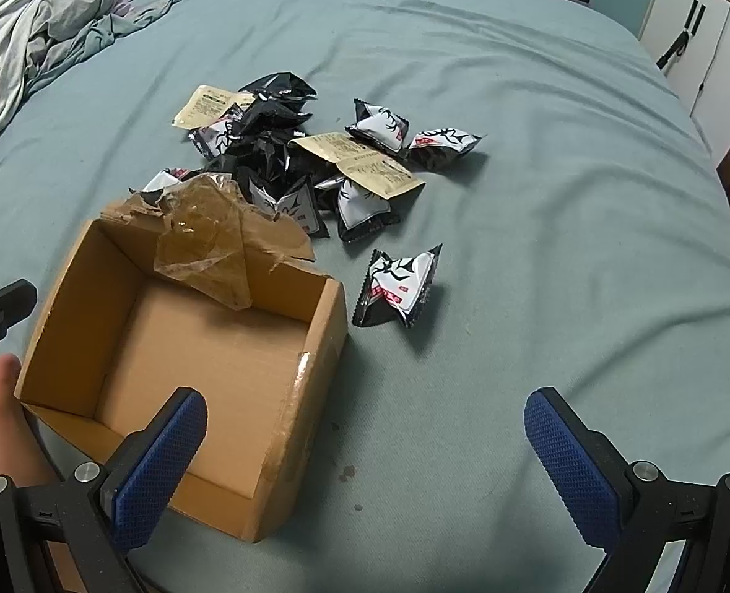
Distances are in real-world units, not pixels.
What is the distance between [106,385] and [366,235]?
22.4 centimetres

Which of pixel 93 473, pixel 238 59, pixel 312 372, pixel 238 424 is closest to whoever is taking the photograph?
pixel 93 473

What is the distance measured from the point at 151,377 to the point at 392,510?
0.18m

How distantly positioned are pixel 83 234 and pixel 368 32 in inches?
17.39

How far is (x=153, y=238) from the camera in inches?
7.83

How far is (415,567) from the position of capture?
0.586 ft

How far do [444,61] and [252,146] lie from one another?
0.883 ft

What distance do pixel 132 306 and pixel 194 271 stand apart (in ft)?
0.35

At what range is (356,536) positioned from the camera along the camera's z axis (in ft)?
0.62

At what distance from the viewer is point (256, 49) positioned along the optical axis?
417 mm

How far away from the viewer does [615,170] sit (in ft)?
1.03

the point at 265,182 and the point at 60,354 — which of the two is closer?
the point at 60,354

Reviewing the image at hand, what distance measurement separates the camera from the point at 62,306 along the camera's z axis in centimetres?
18.3

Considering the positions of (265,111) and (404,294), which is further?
(265,111)

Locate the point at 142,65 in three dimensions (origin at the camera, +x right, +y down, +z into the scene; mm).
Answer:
(-335, -343, 427)

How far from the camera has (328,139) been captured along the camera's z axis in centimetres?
28.1

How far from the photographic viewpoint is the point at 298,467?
0.587 ft

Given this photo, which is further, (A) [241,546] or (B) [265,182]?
(B) [265,182]

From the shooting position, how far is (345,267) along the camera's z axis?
265 millimetres

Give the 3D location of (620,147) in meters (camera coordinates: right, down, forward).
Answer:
(0.284, -0.163, 0.332)

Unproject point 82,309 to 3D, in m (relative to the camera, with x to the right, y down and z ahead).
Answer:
(-0.185, 0.010, 0.202)

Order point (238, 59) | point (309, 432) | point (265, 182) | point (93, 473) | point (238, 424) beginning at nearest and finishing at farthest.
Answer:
point (93, 473)
point (309, 432)
point (238, 424)
point (265, 182)
point (238, 59)

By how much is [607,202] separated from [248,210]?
307 millimetres
